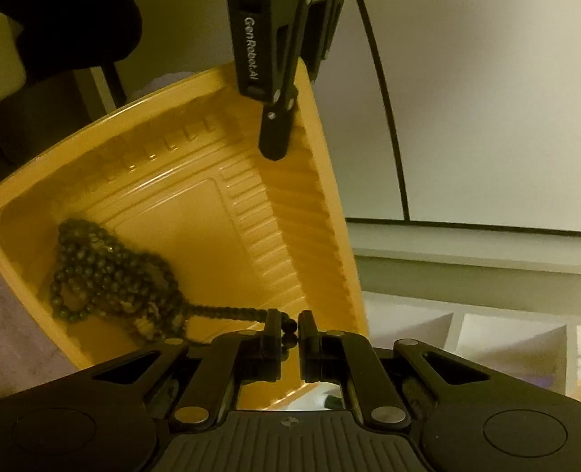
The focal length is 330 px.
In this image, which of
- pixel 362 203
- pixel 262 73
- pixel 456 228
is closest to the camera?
pixel 262 73

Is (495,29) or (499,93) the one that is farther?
(499,93)

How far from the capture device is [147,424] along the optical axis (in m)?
0.050

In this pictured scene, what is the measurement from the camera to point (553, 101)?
1.028 feet

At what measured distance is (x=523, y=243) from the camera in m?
0.415

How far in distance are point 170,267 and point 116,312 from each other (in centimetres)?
5.7

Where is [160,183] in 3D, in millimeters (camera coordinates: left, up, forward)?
(96, 39, 231)

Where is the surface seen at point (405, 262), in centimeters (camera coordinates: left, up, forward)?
(-19.2, -4.5, 53.5)

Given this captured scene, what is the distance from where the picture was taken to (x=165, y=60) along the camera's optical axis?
585 mm

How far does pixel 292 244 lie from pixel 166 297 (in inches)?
4.42

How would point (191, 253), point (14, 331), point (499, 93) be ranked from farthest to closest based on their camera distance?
point (499, 93) → point (191, 253) → point (14, 331)

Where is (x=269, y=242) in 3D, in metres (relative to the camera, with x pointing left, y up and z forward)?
(0.018, -0.005, 0.284)

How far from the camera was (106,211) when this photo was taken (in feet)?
0.705

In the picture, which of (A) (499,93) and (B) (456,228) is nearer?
(A) (499,93)

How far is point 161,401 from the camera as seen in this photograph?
6.3cm

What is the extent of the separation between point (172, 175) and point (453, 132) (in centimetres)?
38.6

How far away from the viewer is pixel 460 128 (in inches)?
16.22

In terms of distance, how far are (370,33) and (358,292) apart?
0.364 meters

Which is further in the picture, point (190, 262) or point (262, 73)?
point (190, 262)

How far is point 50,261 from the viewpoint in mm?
183

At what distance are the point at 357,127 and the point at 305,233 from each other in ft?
1.004

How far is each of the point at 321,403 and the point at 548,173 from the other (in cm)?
43.6

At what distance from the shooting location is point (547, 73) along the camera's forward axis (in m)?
0.299
